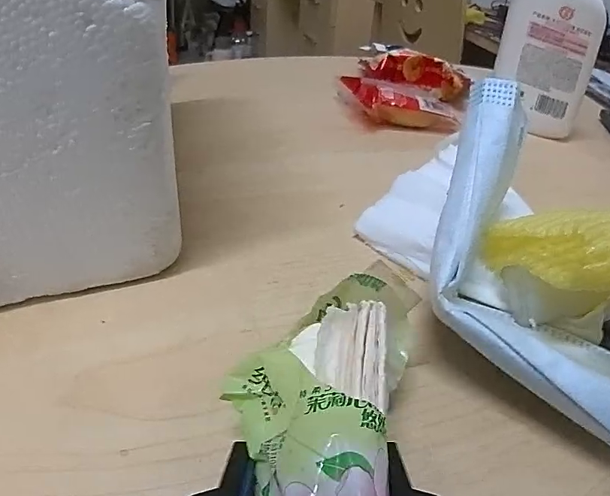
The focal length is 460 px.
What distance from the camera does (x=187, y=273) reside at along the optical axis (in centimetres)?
17.0

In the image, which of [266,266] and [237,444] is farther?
[266,266]

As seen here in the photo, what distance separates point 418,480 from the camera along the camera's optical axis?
111 millimetres

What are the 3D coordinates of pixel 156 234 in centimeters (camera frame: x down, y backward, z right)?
(-0.6, -15.5, -5.1)

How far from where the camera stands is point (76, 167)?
0.421 feet

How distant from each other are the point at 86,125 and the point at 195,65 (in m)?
0.294

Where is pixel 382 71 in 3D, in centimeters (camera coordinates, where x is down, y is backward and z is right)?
(-13.6, -33.2, 5.7)

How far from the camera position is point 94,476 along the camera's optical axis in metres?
0.105

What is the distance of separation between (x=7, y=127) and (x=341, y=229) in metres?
0.136

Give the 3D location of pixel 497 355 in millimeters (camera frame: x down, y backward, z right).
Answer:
(30, -123, 56)

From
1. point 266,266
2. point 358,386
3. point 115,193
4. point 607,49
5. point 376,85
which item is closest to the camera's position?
point 358,386

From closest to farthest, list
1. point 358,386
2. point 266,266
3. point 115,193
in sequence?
point 358,386, point 115,193, point 266,266

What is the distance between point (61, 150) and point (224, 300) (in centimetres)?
7.6

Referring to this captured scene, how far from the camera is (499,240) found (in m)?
0.148

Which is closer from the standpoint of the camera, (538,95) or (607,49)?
(538,95)

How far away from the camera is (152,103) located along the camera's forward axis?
126 mm

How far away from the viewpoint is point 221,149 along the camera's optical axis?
0.252m

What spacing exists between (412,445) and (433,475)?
0.011 metres

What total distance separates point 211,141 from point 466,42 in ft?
2.269

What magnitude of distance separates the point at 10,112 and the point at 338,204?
14.5 cm

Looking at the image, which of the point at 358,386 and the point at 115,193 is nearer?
the point at 358,386

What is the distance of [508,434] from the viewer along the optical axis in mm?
124

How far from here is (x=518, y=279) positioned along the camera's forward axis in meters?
0.145
